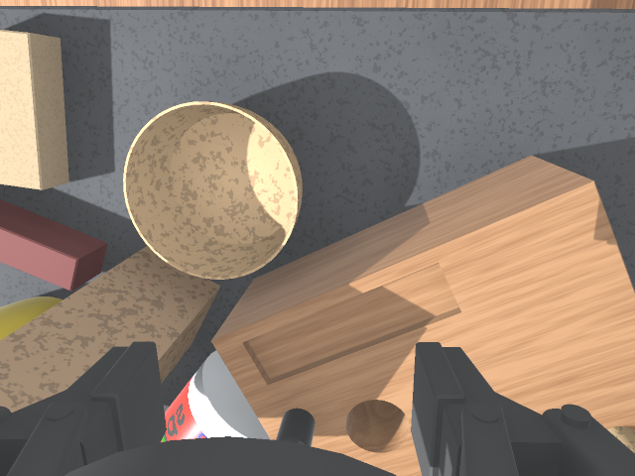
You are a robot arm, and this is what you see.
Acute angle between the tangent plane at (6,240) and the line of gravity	90 degrees
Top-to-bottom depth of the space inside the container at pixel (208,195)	4 cm
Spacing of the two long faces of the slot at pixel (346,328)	2 cm
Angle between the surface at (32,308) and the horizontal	83 degrees
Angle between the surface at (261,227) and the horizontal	0 degrees
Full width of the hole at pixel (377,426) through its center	3 cm
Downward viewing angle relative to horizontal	71 degrees
